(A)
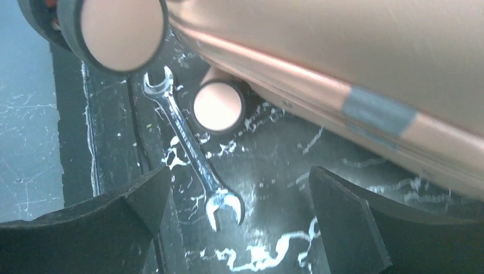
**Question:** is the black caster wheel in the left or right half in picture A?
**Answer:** left

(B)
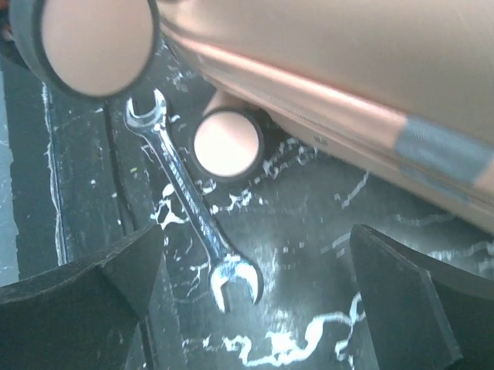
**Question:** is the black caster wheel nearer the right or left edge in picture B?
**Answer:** left

